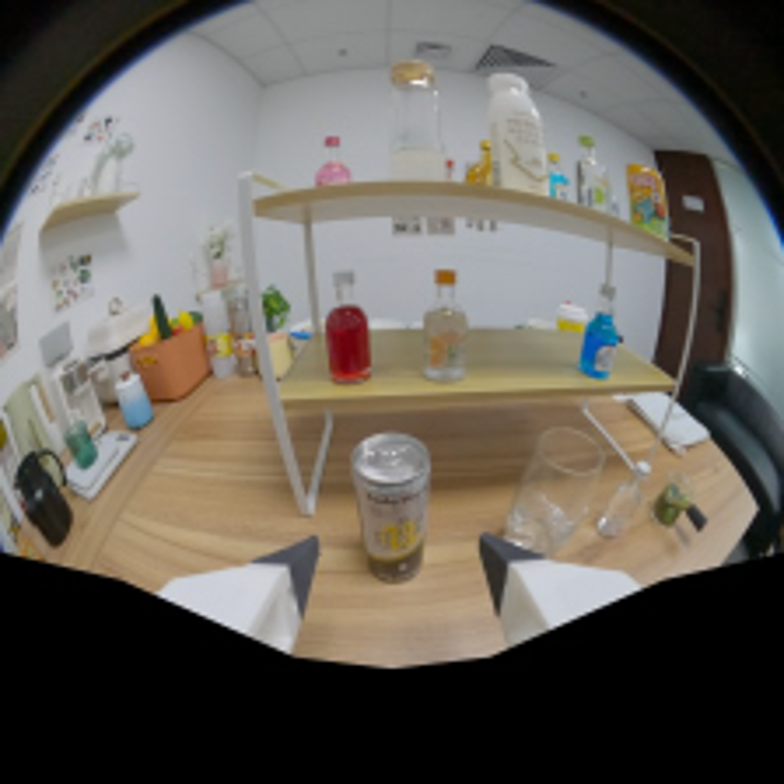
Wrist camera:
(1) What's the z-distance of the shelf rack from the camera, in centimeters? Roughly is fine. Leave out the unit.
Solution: 28
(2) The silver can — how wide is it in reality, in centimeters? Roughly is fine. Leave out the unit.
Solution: 5
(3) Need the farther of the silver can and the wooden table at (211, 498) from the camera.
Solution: wooden table
